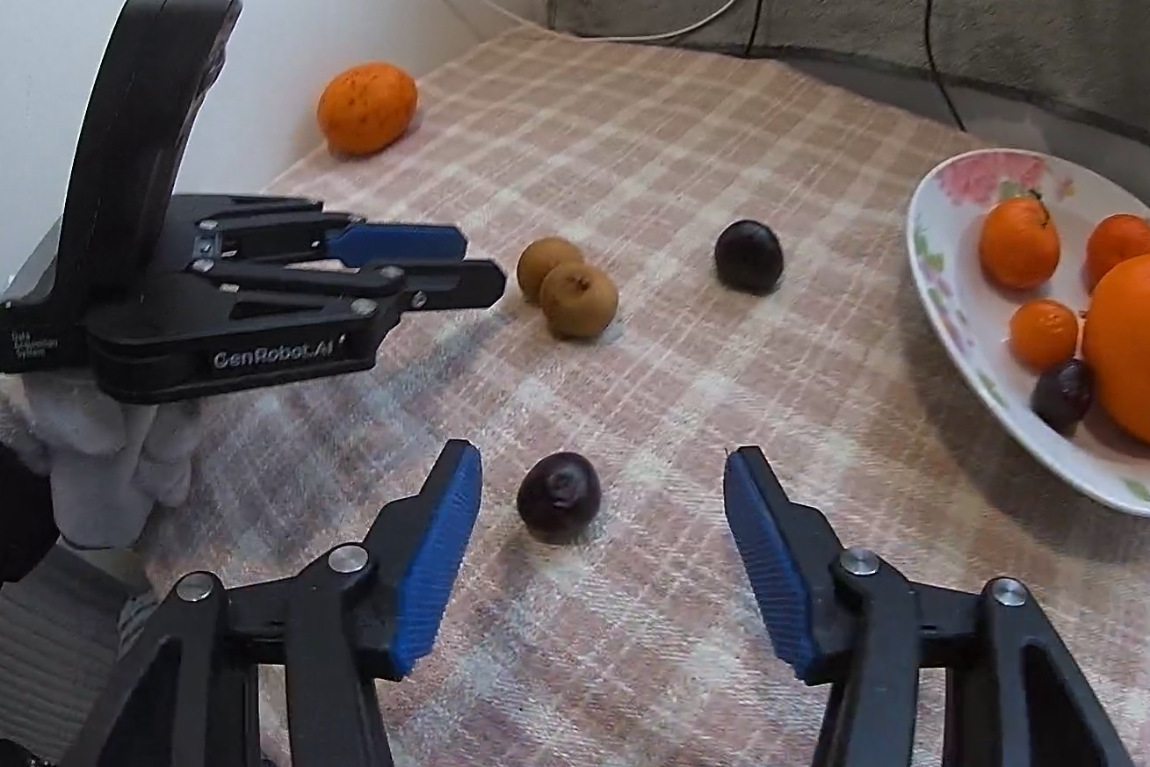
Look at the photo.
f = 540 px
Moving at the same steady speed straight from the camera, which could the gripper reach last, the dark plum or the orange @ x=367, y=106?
The orange
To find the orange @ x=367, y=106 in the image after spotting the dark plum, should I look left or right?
Left
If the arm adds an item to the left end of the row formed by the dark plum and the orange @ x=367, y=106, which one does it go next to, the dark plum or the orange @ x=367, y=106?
The orange
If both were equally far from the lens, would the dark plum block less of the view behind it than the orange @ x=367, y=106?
Yes
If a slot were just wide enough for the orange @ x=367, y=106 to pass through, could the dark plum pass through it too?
Yes
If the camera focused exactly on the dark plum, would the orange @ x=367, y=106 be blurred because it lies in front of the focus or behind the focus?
Behind the focus
